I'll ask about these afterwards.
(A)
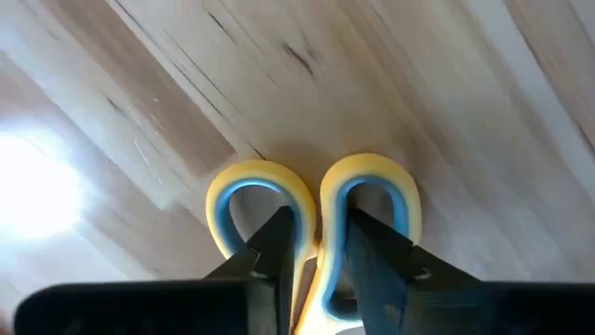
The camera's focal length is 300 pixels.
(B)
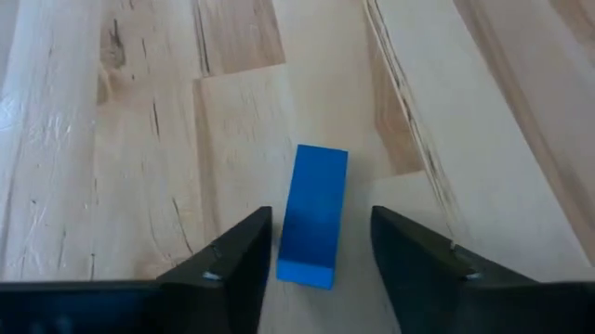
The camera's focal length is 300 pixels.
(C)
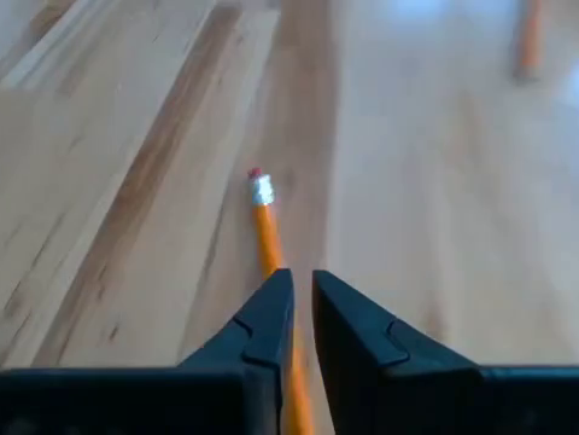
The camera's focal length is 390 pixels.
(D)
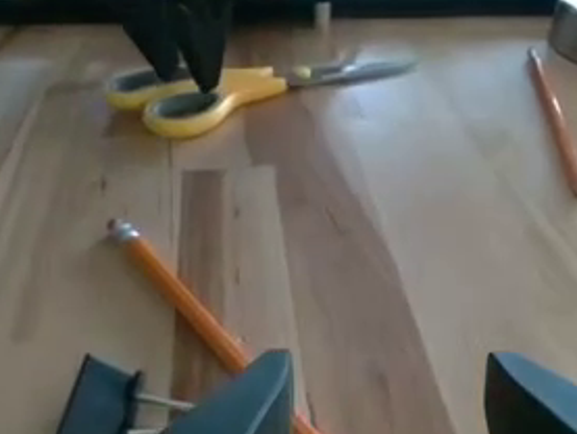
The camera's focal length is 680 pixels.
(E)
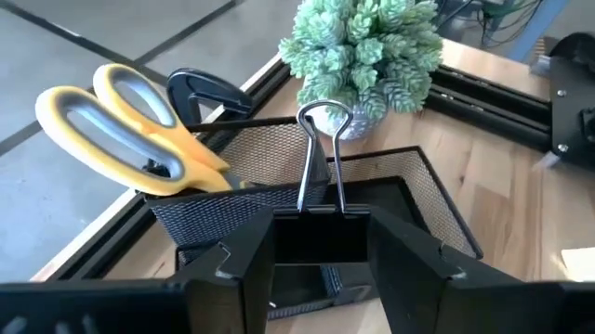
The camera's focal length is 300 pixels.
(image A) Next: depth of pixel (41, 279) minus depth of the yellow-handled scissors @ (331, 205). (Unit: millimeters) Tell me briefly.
53 millimeters more distance.

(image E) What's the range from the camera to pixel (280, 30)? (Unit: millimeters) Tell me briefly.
Looks like 2019 millimeters.

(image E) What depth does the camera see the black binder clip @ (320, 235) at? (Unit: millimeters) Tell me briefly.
Close to 100 millimeters.

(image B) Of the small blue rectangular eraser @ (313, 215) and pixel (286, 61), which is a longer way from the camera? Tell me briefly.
Pixel (286, 61), I'd say.

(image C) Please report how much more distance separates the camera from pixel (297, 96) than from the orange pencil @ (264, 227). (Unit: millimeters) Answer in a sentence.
Depth difference is 52 millimeters.

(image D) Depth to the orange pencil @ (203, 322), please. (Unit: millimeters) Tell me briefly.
237 millimeters or so.

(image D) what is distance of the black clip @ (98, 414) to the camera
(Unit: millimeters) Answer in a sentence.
I'd say 199 millimeters.

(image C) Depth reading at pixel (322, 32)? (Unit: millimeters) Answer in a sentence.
The depth is 240 millimeters.

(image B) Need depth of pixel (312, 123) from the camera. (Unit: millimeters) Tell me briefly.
Roughly 125 millimeters from the viewpoint.

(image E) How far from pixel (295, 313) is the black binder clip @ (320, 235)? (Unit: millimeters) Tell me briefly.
About 146 millimeters, straight-line.

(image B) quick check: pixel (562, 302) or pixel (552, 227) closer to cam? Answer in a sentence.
Pixel (562, 302) is nearer.

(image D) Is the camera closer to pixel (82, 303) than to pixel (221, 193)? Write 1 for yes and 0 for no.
1

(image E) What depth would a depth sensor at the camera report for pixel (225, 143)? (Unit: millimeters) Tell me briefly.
202 millimeters or so.

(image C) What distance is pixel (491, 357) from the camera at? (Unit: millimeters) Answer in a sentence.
I'd say 130 millimeters.

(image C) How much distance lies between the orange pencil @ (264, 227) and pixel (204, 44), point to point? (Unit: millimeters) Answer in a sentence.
That's roughly 134 millimeters.

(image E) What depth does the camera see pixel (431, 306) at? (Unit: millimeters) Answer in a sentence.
The depth is 64 millimeters.

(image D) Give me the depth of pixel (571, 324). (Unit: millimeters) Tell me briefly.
Maybe 239 millimeters.

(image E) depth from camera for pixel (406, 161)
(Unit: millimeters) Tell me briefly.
Close to 304 millimeters.

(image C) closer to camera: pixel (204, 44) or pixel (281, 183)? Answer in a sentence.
It looks like pixel (281, 183) is nearer.

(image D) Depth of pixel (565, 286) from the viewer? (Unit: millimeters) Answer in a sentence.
I'd say 257 millimeters.

